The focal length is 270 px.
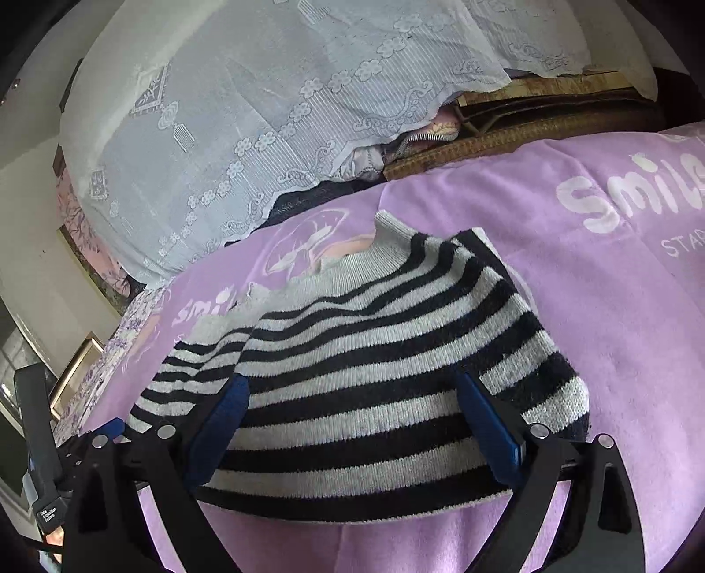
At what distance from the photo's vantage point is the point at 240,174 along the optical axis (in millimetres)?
563

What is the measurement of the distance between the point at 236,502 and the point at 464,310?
0.174 meters

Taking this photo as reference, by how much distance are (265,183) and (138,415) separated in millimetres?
544

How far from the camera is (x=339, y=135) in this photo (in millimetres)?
463

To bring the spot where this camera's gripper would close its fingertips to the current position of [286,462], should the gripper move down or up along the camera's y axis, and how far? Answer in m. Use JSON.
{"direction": "down", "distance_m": 0.046}

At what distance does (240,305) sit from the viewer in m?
0.304

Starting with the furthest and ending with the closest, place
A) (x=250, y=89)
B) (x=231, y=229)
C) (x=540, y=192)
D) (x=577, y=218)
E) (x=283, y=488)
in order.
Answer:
(x=231, y=229) > (x=250, y=89) > (x=540, y=192) > (x=577, y=218) > (x=283, y=488)

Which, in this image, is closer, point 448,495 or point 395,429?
point 448,495

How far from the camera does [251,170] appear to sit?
1.820 ft

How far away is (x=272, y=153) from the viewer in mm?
527

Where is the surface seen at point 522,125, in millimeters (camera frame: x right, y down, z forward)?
(302, -312, 342)

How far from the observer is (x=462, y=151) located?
40.4cm

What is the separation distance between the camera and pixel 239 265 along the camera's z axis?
47.2 centimetres

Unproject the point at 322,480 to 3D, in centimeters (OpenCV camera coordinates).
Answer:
(-1.5, 8.4, 10.5)

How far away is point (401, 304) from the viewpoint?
0.184m

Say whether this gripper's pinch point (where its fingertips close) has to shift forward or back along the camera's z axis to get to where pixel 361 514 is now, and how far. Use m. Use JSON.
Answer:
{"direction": "back", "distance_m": 0.040}

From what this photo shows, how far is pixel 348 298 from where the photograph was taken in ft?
0.724

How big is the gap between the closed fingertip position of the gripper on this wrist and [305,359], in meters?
0.054

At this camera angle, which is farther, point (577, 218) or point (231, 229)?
point (231, 229)

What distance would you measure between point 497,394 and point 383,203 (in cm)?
26.5

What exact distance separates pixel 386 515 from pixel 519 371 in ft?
0.272

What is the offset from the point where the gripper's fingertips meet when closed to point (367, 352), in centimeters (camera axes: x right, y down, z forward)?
(0.7, -0.6, 2.5)

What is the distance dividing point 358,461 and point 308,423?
3.6 cm

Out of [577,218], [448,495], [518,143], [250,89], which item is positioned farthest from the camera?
[250,89]

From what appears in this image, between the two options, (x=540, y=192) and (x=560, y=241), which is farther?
(x=540, y=192)

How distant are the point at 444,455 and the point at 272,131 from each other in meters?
0.629

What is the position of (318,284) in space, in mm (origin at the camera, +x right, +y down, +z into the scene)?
(-35, -15, 262)
